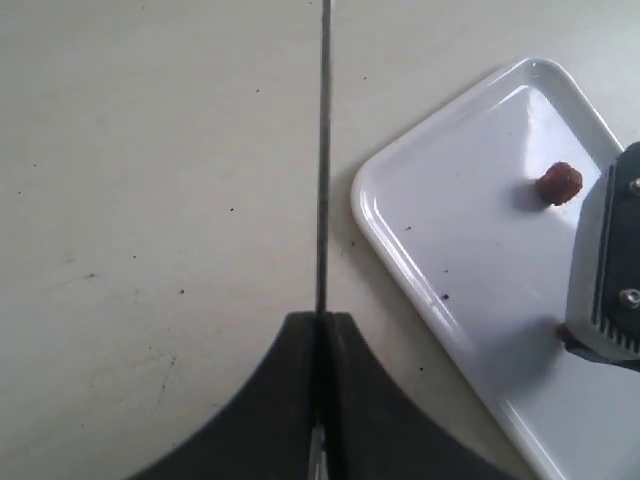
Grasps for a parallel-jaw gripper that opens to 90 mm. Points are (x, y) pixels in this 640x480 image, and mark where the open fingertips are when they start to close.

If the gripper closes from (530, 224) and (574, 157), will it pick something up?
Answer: Yes

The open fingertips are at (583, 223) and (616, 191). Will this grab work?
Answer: No

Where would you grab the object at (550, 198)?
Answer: [[536, 154], [564, 221]]

